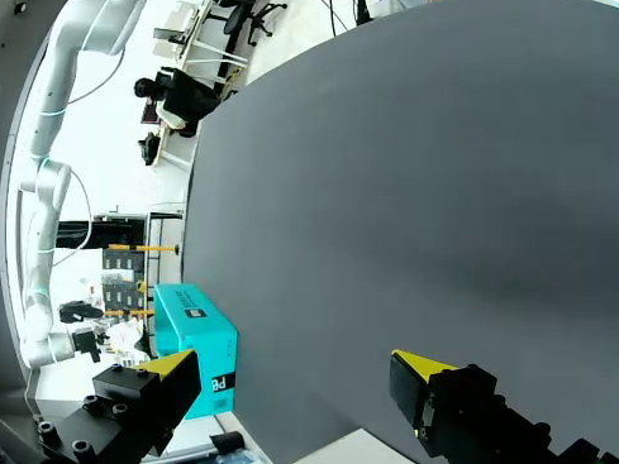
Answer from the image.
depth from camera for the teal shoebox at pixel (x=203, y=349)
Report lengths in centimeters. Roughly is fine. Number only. 57
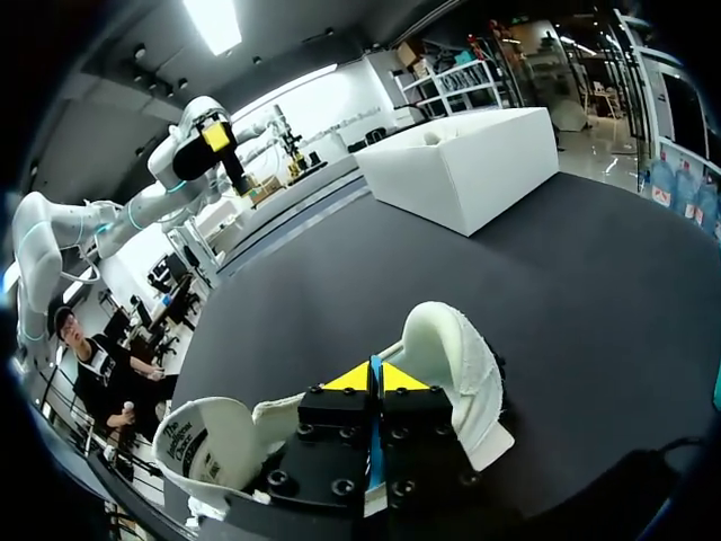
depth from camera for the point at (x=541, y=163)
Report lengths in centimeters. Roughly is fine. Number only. 32
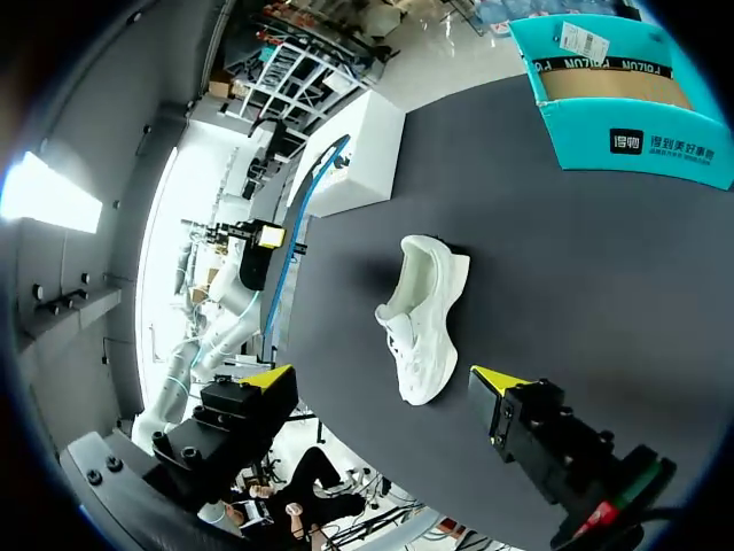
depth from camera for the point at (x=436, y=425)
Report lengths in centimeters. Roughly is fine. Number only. 39
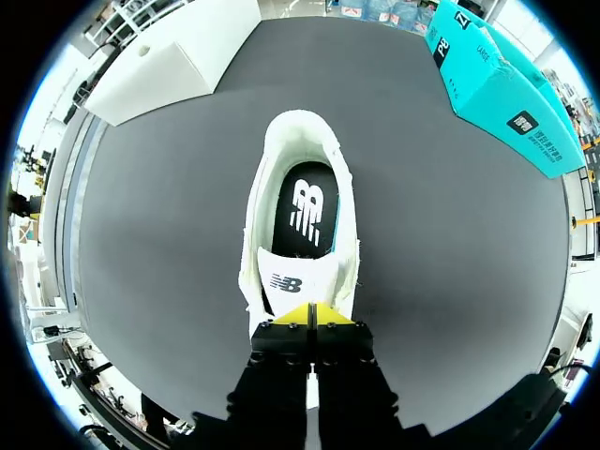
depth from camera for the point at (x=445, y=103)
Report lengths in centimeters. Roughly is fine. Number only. 23
